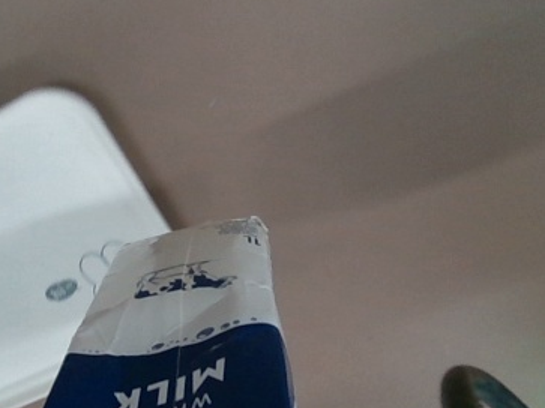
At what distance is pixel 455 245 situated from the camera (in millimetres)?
464

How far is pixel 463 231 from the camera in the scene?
45.9 cm

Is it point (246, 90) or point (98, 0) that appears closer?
point (98, 0)

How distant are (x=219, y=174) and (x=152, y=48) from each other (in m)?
0.096

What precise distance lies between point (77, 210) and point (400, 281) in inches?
10.08

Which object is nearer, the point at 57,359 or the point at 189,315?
the point at 189,315

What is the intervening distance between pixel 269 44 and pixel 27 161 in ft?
0.574

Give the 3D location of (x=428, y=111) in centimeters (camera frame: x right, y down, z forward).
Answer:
(10.3, -6.1, 40.9)

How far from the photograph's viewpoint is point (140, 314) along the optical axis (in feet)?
0.636

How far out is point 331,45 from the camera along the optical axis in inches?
14.92

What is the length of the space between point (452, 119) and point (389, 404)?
27.4 centimetres

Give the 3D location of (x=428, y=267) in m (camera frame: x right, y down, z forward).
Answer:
(0.122, 0.051, 0.470)

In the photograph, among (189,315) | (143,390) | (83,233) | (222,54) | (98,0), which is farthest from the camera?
(83,233)

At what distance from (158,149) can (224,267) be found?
197mm

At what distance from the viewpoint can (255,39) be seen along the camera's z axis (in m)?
0.370

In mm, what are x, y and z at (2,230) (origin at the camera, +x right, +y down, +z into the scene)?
(-193, 18, 396)

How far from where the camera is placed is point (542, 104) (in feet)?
1.375

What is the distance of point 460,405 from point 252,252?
109mm

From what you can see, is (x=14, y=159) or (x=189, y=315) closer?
(x=189, y=315)

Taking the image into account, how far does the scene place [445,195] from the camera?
0.442 m

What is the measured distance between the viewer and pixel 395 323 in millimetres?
493

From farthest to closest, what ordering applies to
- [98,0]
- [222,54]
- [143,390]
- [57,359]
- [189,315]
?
[57,359] → [222,54] → [98,0] → [189,315] → [143,390]

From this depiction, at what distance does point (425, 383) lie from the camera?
53.3 centimetres
